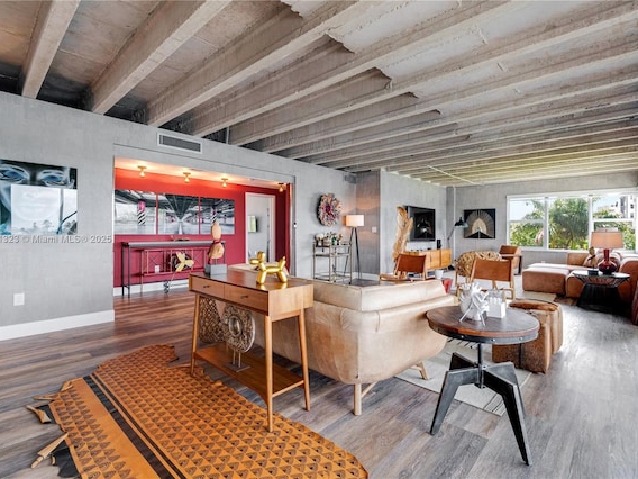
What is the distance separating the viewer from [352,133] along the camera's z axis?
549 cm

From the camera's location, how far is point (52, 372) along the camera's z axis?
9.01ft

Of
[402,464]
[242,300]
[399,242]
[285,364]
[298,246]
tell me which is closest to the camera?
[402,464]

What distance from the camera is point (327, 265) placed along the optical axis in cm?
760

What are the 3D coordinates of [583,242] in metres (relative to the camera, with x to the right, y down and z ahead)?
(6.74, 0.07, 8.27)

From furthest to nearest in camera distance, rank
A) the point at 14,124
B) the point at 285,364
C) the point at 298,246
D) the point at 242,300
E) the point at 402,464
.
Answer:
1. the point at 298,246
2. the point at 14,124
3. the point at 285,364
4. the point at 242,300
5. the point at 402,464

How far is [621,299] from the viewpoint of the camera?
485 cm

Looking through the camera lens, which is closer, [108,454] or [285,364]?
[108,454]

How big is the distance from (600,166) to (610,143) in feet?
7.16

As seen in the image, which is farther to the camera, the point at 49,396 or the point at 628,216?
the point at 628,216

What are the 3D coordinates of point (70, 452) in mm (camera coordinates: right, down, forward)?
(-1292, 1107, 1754)

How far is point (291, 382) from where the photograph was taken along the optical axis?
2158 mm

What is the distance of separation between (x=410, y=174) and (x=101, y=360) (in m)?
7.52

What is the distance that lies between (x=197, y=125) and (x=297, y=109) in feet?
5.22

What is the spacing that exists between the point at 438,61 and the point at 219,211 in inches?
218

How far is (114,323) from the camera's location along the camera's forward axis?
4221 millimetres

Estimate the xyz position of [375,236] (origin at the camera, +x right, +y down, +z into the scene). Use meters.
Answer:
(1.35, -0.07, 7.84)

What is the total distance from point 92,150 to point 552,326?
5.32 m

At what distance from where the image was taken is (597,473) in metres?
1.53

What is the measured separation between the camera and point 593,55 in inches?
108

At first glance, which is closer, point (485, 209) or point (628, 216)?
point (628, 216)

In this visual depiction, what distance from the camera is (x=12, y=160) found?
11.9ft

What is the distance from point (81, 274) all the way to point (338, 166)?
5.15 m
